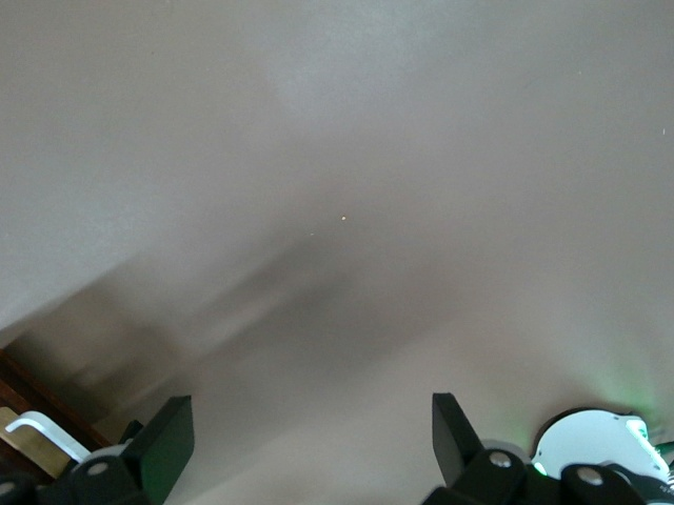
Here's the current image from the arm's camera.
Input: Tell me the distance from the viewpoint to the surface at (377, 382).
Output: 60.3 centimetres
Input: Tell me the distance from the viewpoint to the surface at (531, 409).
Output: 62.4 centimetres
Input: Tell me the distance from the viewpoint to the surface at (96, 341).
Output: 57.5 centimetres
